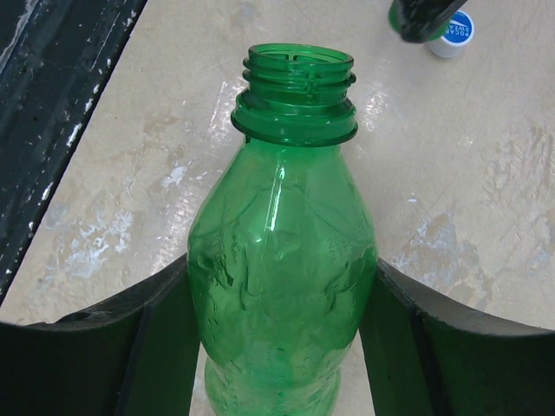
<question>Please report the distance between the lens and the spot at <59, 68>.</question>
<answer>23.6 cm.</answer>
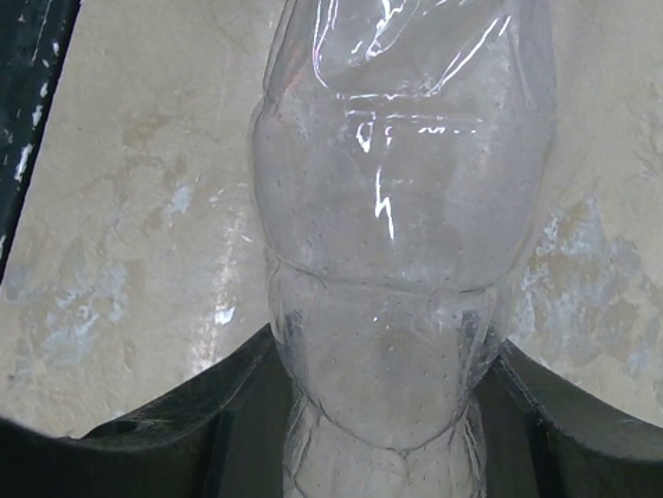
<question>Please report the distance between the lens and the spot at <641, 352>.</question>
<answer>25.5 cm.</answer>
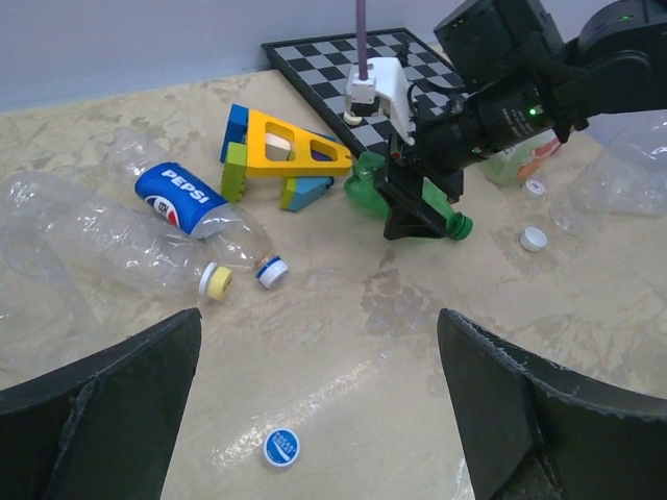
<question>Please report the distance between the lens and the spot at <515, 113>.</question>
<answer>32.0 cm.</answer>
